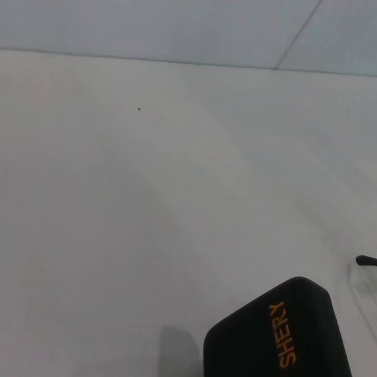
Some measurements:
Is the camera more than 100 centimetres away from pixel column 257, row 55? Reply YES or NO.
NO
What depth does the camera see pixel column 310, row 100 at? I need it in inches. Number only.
23.1
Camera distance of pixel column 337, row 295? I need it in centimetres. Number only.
34.0
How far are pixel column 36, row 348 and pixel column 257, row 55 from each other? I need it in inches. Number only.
17.2
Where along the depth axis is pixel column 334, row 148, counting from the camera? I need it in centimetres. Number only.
52.0
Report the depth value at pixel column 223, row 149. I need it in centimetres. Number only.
41.4
